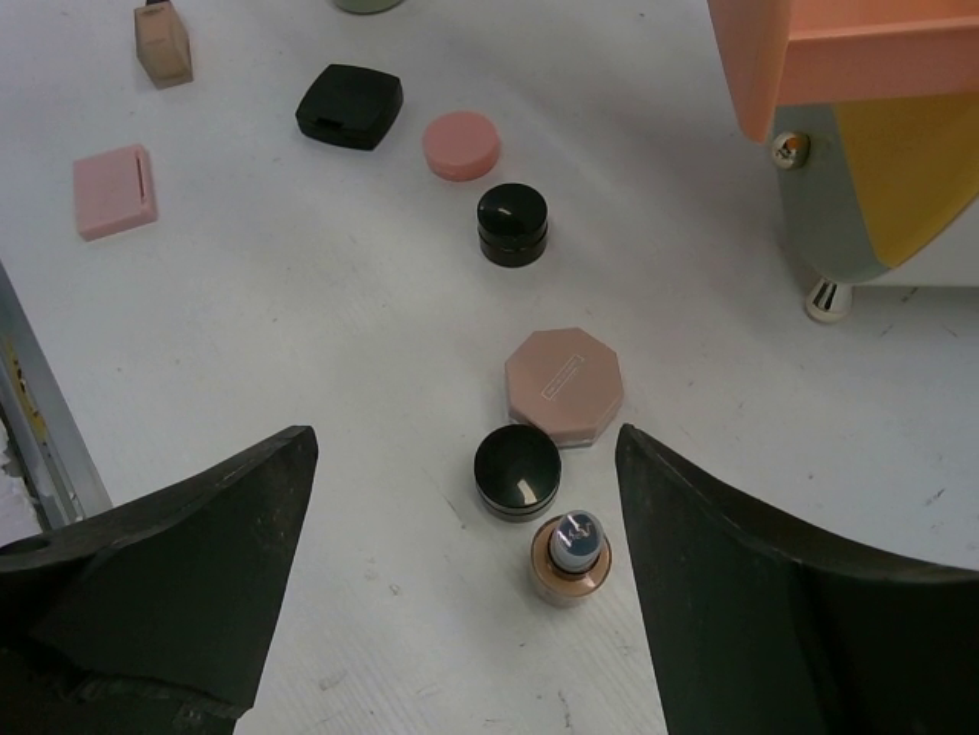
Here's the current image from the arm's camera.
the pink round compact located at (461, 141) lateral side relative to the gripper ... left
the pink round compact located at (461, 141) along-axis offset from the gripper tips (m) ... 0.32
